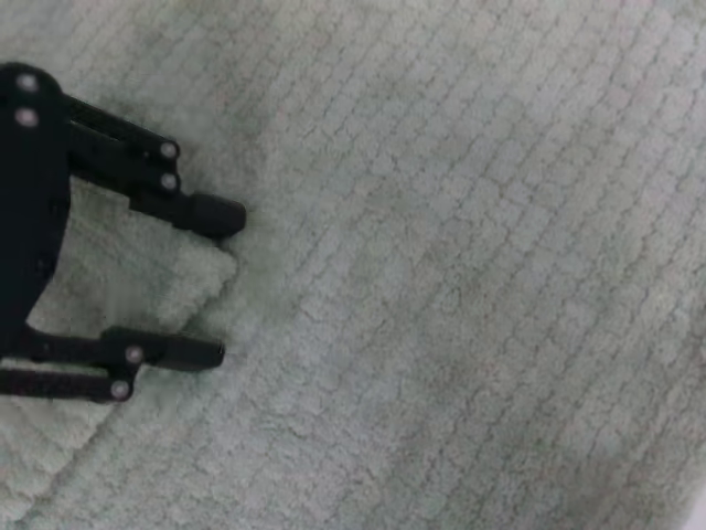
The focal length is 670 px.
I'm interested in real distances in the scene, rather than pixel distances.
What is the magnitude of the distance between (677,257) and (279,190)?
0.418 feet

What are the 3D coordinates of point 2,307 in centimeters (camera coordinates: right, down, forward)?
(-8.2, 0.9, 15.4)

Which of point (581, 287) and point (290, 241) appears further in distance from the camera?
point (290, 241)

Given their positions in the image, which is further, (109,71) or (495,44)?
(109,71)

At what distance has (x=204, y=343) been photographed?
0.202 m

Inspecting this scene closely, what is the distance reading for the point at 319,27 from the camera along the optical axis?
25.1cm

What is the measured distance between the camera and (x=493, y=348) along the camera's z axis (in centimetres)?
19.9

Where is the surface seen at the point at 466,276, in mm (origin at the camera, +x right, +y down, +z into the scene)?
(33, 3, 208)

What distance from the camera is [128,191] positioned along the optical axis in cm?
20.3

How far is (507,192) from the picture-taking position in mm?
214

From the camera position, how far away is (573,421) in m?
0.188

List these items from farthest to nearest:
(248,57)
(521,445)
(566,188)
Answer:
(248,57), (566,188), (521,445)

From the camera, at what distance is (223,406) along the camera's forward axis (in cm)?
20.8

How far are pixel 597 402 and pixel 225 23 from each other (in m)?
0.191

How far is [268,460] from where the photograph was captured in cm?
20.0

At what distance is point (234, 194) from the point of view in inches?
9.18

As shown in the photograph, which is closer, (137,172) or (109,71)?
(137,172)

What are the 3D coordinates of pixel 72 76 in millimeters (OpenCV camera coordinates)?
(-113, -75, 265)

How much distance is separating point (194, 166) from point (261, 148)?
0.083ft

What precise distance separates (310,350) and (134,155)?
7.9 cm

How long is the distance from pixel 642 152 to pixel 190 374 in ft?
0.521

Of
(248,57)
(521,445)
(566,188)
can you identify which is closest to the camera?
(521,445)
